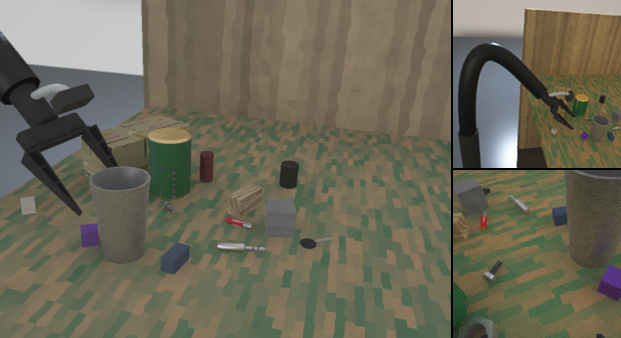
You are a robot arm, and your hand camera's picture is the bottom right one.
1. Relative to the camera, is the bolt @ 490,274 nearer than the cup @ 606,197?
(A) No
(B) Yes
(A) No
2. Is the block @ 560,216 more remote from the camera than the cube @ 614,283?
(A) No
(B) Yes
(B) Yes
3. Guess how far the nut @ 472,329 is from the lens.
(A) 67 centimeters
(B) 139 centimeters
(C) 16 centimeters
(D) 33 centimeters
(C) 16 centimeters
